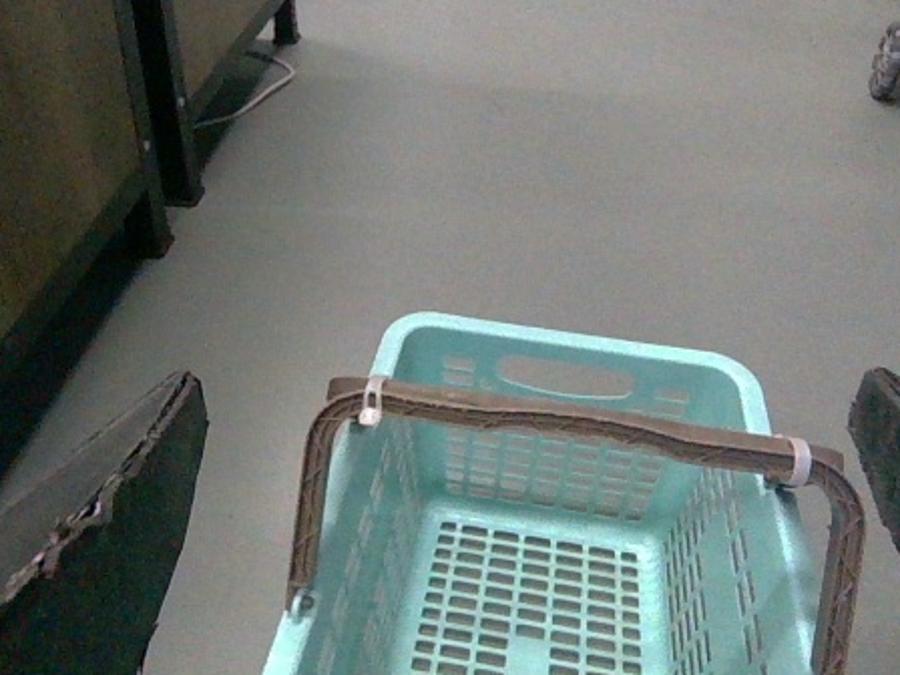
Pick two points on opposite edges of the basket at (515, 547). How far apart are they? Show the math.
Real size ≈ 28.0 cm
Edge pixels: (300, 513), (860, 513)
Apparent size = 860 - 300 = 560 px
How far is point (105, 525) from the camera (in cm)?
7.4
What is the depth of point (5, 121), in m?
0.683
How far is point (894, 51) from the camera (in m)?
1.475
